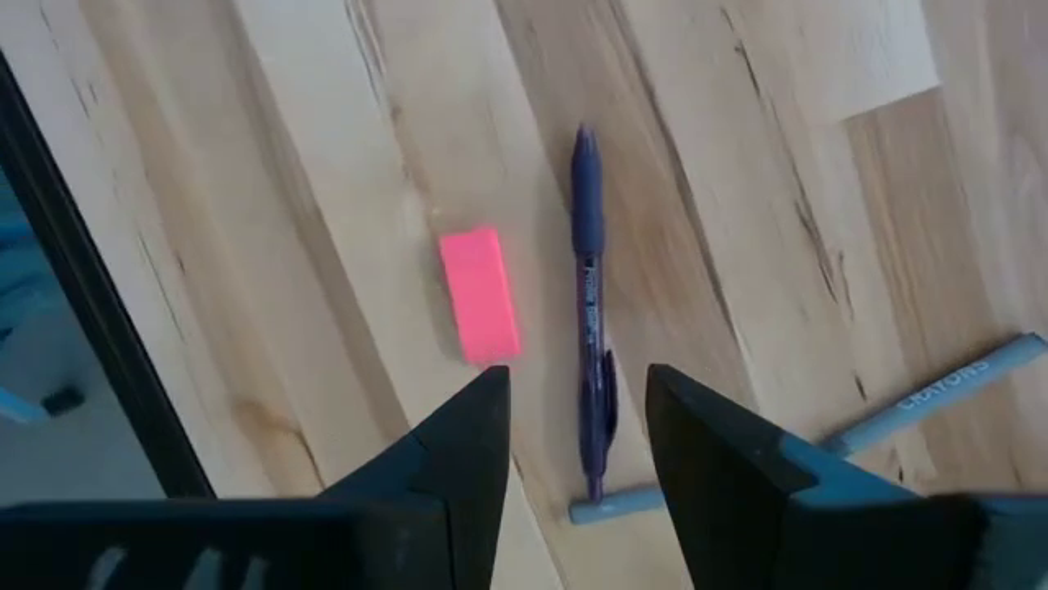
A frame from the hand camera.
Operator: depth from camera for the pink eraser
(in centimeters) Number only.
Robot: 19.4
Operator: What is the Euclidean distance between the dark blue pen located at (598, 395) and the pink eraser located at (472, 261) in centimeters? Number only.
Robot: 6.9
